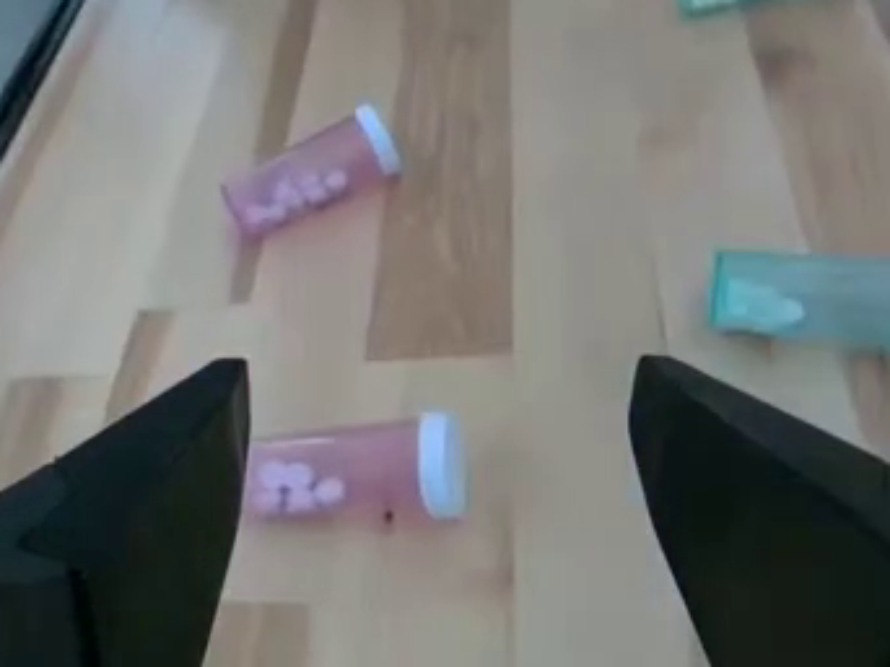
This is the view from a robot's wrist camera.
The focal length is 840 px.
(1) Sweeping a ruler's edge top-to-bottom across the picture, which object does it meet first, the pink bottle @ (346,157) or the cap @ (439,426)? Return JSON.
Solution: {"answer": "the pink bottle"}
(2) If you cropped rows off the bottom of the photo one at a time, which of the pink bottle @ (346,157) or the cap @ (439,426) would disappear first? Return JSON.
Solution: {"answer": "the cap"}
